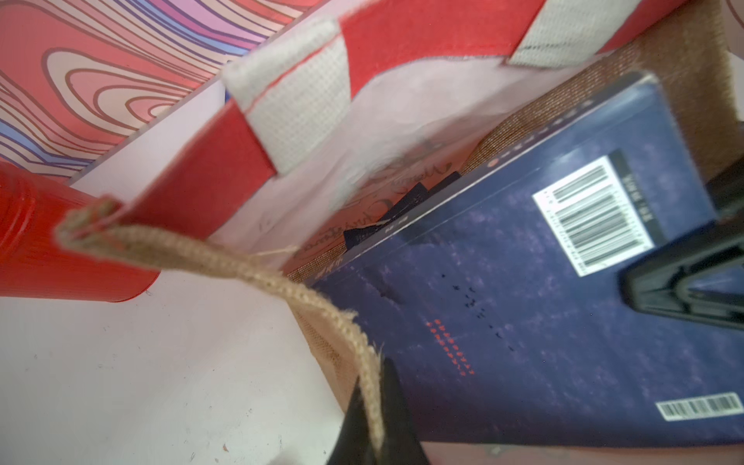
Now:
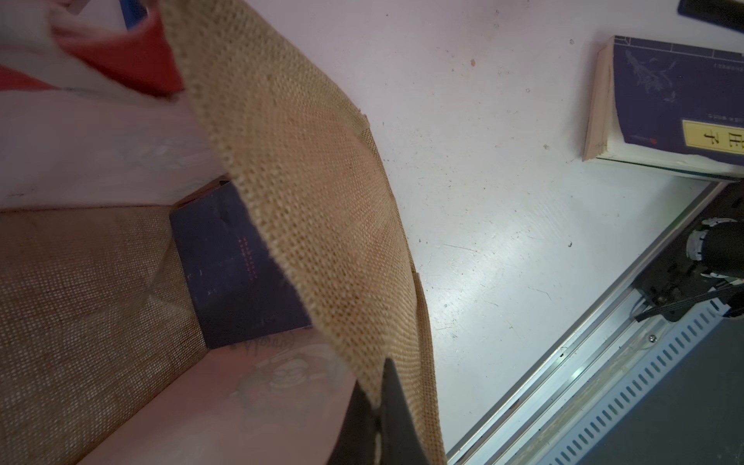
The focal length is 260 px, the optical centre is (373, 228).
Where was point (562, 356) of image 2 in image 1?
out of view
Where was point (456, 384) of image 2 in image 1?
out of view
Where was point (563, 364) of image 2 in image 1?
out of view
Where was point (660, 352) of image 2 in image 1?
out of view
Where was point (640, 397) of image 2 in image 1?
out of view
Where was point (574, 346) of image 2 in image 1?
out of view
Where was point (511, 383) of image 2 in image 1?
out of view
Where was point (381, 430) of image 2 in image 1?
on the gripper
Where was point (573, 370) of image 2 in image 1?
out of view
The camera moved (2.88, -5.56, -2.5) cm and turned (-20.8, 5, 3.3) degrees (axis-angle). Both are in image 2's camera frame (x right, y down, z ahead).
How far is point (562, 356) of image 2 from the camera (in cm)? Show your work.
Match in image 1: out of view, so can't triangulate
Depth ~ 35.0 cm
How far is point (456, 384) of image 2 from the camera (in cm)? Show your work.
Match in image 1: out of view, so can't triangulate
Depth ~ 34.9 cm
